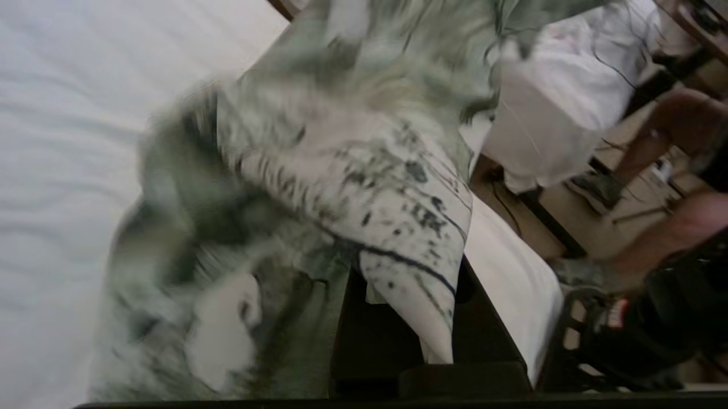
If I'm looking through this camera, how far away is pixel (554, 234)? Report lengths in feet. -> 5.0 ft from the camera.
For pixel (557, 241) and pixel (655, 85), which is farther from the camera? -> That would be pixel (557, 241).
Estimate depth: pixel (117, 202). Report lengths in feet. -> The camera is 1.3 ft from pixel (117, 202).
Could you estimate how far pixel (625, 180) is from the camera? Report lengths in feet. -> About 5.3 ft from the camera.
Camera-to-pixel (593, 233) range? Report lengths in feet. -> I'd say 5.3 ft.
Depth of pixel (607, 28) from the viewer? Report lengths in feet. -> I'd say 3.3 ft.
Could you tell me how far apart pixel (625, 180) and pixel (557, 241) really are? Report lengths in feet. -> 1.5 ft or so.
